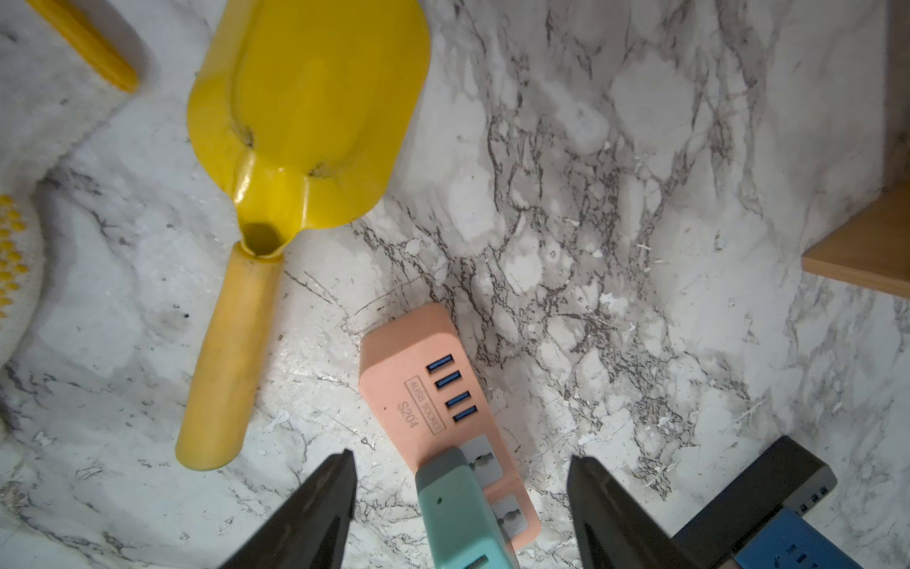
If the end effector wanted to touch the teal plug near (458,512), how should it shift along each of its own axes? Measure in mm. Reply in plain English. Move 1 mm left, 51 mm down and 18 mm forward.
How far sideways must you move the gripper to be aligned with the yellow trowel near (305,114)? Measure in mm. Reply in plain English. Estimate: 51 mm left.
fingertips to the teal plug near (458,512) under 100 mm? Yes.
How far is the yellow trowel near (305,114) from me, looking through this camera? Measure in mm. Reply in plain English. Maybe 107 mm.
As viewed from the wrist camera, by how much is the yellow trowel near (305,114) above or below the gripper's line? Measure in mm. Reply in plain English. Estimate: 89 mm up.
